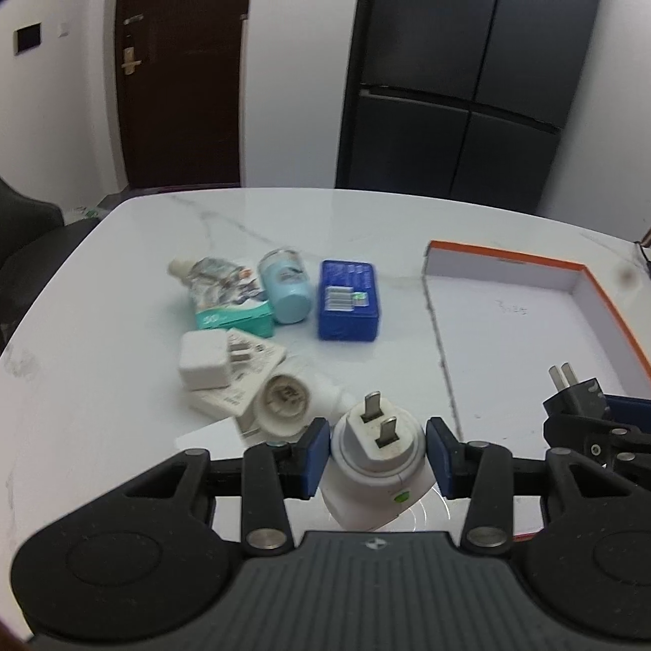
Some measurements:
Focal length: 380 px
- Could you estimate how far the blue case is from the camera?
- 37 centimeters
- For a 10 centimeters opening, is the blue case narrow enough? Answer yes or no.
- yes
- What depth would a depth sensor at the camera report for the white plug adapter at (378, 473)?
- 13 centimeters
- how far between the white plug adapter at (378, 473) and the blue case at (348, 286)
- 26 centimeters
